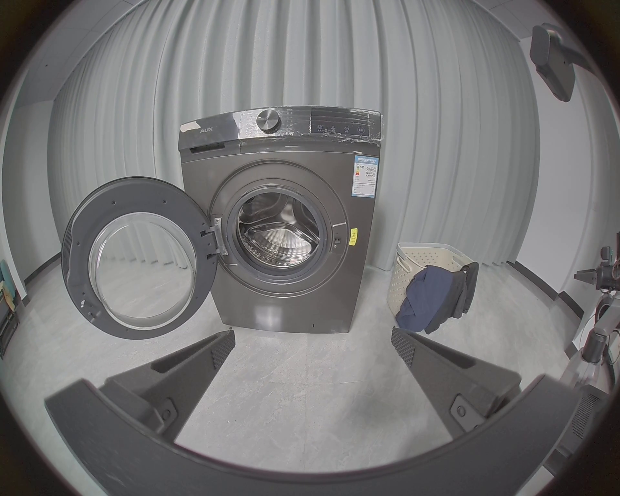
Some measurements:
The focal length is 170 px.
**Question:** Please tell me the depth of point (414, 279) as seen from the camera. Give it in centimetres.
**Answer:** 58.6 centimetres

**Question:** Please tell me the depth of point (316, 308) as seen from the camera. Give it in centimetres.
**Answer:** 63.8 centimetres

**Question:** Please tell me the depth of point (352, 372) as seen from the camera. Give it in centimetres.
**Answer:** 55.4 centimetres

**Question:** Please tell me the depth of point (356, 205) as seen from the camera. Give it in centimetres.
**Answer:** 46.5 centimetres

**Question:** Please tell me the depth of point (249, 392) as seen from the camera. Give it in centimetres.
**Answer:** 46.6 centimetres

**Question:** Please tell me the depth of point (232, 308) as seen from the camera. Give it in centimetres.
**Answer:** 66.6 centimetres

